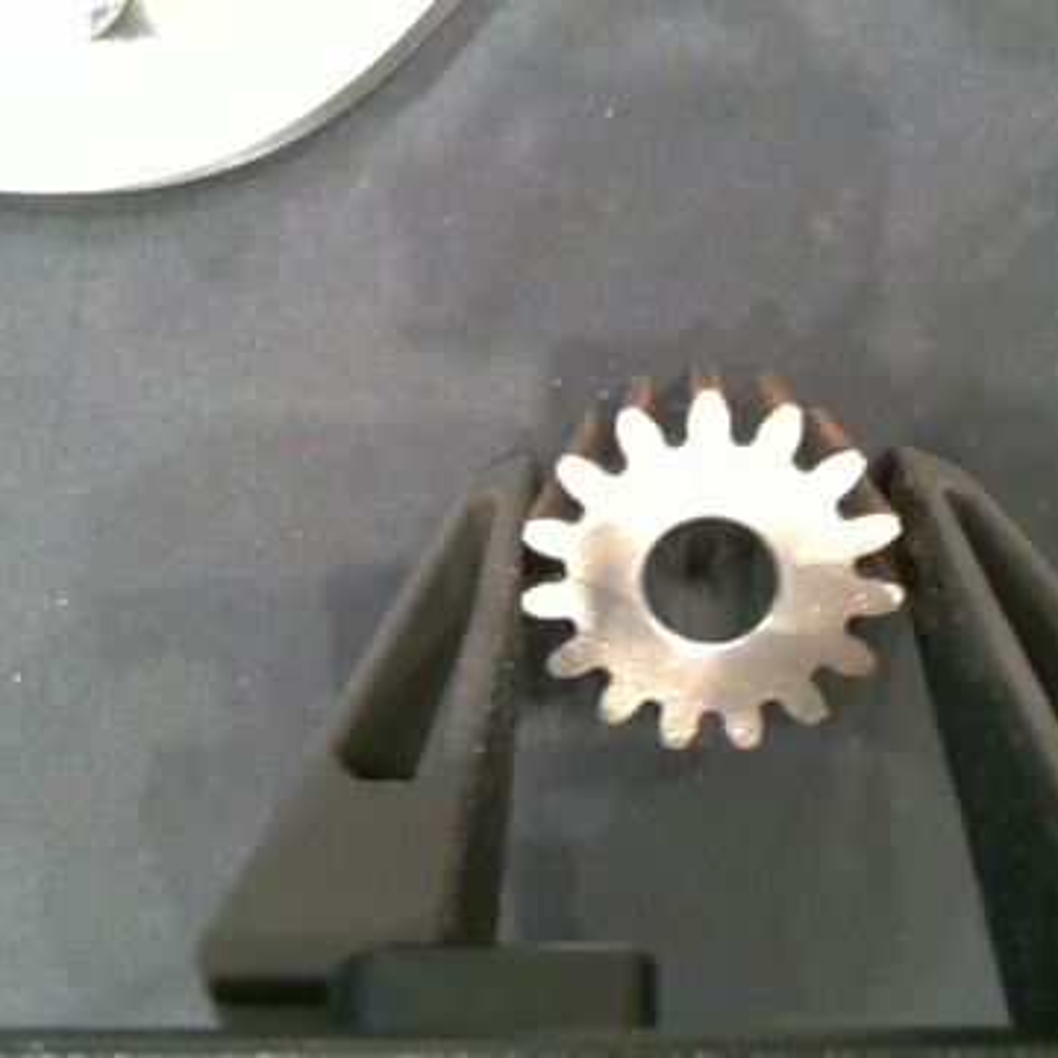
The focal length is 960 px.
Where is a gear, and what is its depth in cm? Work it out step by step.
Position in the image: (715, 489)
Opposite edges: (573, 442), (826, 666)
Apparent size = √((826 - 573)² + (666 - 442)²) = 338 px
Physical size ≈ 3.8 cm
Depth = focal length · physical size / apparent size = 960 · 3.8 / 338 = 10.8 cm
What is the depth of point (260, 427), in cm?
12.9
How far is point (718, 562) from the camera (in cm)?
12.1
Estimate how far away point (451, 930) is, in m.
0.066
